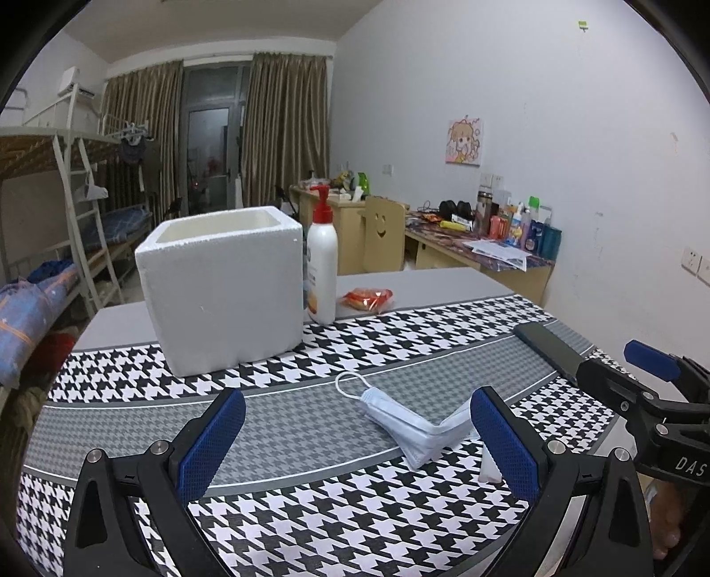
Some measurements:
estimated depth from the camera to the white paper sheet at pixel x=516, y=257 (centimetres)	88.2
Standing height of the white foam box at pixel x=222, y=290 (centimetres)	16.1
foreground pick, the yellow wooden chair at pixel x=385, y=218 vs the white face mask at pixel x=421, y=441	white face mask
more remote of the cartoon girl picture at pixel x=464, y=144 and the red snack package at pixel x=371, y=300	cartoon girl picture
